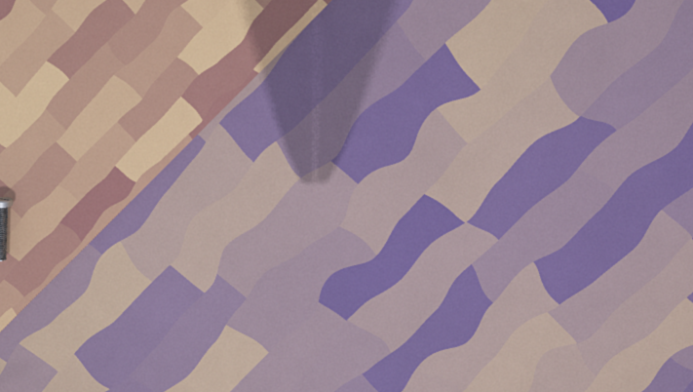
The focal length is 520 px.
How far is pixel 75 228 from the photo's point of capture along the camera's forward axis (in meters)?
0.177

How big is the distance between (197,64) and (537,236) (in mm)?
129

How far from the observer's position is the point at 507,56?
0.168 m

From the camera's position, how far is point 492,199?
18.0 centimetres

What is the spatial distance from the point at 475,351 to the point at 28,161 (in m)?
0.170

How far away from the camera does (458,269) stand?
18.7cm

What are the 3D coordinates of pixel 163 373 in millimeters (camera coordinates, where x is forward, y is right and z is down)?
(193, -68, 66)

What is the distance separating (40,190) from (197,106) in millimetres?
61

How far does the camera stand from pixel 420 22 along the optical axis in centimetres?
16.4

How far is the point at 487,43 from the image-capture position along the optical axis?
0.167 metres

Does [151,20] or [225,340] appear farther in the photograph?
[225,340]

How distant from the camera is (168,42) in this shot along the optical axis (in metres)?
0.162

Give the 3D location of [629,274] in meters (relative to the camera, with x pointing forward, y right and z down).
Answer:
(0.190, 0.101, 0.028)

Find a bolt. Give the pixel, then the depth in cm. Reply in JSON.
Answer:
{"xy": [2, 225], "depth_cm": 17.1}

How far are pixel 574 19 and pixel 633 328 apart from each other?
114 millimetres

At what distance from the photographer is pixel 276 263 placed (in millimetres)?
184
